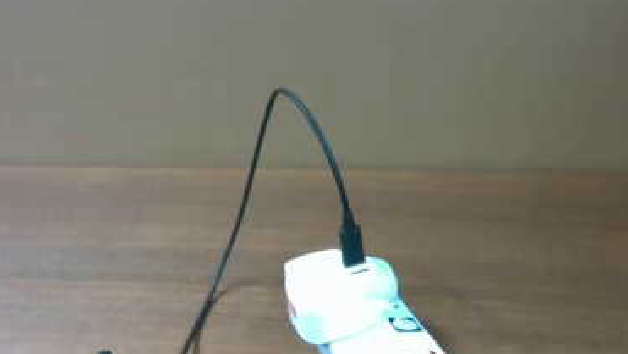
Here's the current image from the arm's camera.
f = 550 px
Between the white adapter at (339, 298) and the point at (496, 314), what's closest to the camera? Tell me briefly.
The white adapter at (339, 298) sits closer.
What's the range from the camera to the point at (68, 322), in inches? Tell me briefly.
Roughly 16.9in from the viewpoint.
How far back from the lens is the point at (434, 33), in inches? Tell me briefly.
Maybe 22.5in.
